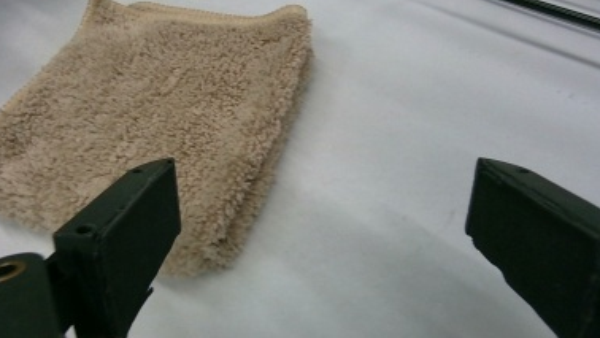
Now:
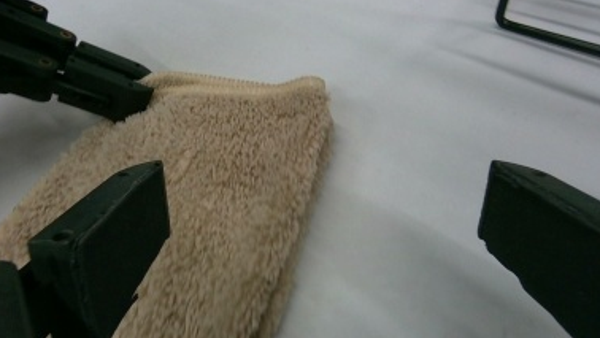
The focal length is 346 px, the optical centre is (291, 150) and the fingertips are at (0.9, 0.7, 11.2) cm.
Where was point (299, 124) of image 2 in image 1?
[283, 44]
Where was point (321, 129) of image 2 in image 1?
[303, 47]
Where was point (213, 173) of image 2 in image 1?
[202, 86]
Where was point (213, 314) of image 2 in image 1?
[202, 194]
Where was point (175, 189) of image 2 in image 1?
[165, 100]
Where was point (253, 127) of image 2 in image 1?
[240, 50]
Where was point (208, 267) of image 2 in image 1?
[197, 159]
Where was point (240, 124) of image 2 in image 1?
[228, 47]
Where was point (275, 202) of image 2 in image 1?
[260, 102]
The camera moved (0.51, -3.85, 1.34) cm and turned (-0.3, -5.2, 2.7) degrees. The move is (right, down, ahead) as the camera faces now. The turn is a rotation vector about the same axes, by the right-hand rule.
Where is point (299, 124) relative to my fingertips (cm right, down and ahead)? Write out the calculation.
Match in image 1: (283, 44)
Lens distortion: small
With the camera's turn undone = (283, 44) rotated by (0.3, 5.2, -2.7) degrees = (309, 42)
Shift in y = 42 - 124 = -82 px
Pixels from centre = 42 - 150 = -108 px
Depth = (focal length * move down - pixels from centre * move ahead) / shift = (346 * (-3.85) - (-108) * 1.34) / (-82) = (-1332.1 - (-144.72)) / (-82) = -1187.38 / (-82) = 14.5 cm
Right of the camera = (x - centre x) * depth / focal length = (299 - 291) * 14.5 / 346 = 0.3 cm
Down from the camera = (y - centre y) * depth / focal length = (124 - 150) * 14.5 / 346 = -1.1 cm
From the fingertips = (right, down, depth) - fingertips = (0.3, -1.1, 14.5) - (0.9, 0.7, 11.2) = (-0.6, -1.8, 3.3) cm
Between the fingers? no
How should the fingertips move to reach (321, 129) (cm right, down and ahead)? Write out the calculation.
Match in image 1: (303, 47)
Lens distortion: small
With the camera's turn undone = (303, 47) rotated by (0.3, 5.2, -2.7) degrees = (330, 43)
Shift in y = 43 - 129 = -86 px
Pixels from centre = 43 - 150 = -107 px
Depth = (focal length * move down - pixels from centre * move ahead) / shift = (346 * (-3.85) - (-107) * 1.34) / (-86) = (-1332.1 - (-143.38)) / (-86) = -1188.72 / (-86) = 13.8 cm
Right of the camera = (x - centre x) * depth / focal length = (321 - 291) * 13.8 / 346 = 1.2 cm
Down from the camera = (y - centre y) * depth / focal length = (129 - 150) * 13.8 / 346 = -0.8 cm
From the fingertips = (right, down, depth) - fingertips = (1.2, -0.8, 13.8) - (0.9, 0.7, 11.2) = (0.3, -1.5, 2.6) cm
Between the fingers? no
